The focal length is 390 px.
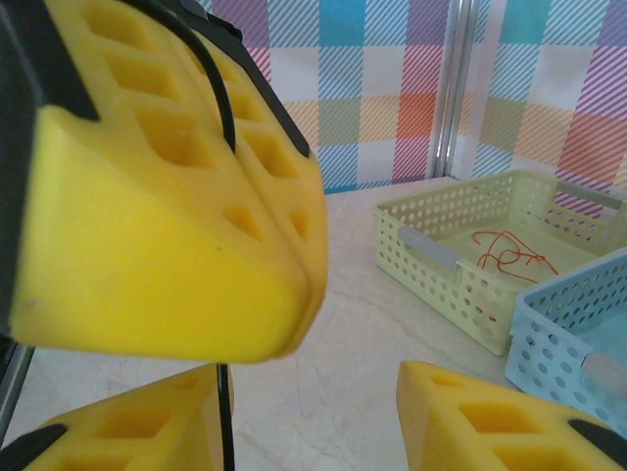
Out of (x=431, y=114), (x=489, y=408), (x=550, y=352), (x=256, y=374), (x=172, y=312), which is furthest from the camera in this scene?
(x=431, y=114)

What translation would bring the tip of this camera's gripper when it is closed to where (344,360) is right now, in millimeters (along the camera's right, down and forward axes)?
(31, 79, 263)

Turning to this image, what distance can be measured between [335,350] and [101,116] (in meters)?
0.349

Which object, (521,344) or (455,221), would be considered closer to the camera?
(521,344)

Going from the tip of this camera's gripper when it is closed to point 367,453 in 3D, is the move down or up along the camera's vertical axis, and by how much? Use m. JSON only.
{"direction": "down", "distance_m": 0.122}

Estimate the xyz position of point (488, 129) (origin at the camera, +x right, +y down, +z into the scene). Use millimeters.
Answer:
(342, -205, 728)

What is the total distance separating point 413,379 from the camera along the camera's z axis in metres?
0.079

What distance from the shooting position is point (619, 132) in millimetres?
520

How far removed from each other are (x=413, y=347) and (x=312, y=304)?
345 mm

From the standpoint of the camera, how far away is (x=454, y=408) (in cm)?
6.7

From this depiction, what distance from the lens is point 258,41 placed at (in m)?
0.616

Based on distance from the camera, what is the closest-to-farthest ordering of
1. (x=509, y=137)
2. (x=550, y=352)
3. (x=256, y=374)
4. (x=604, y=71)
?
1. (x=550, y=352)
2. (x=256, y=374)
3. (x=604, y=71)
4. (x=509, y=137)

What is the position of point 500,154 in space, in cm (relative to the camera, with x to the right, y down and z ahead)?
(35.6, -15.3, 71.3)

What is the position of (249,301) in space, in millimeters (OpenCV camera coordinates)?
(-8, 8, 49)

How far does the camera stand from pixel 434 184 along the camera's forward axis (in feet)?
2.494

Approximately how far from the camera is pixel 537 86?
620 mm

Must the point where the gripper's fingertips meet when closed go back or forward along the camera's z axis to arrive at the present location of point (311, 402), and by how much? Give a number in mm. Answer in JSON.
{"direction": "forward", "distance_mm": 223}

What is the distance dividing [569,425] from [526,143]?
70.8 cm

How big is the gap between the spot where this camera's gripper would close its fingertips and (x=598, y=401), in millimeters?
264

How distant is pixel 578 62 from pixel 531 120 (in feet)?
0.345

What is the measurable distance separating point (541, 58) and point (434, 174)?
0.995 ft

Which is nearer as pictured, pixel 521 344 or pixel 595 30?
pixel 521 344

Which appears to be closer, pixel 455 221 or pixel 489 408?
pixel 489 408

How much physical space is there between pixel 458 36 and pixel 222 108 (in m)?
0.810

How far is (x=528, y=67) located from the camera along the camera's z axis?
63.0 centimetres

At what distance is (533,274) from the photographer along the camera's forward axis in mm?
472

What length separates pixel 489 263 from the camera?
493 millimetres
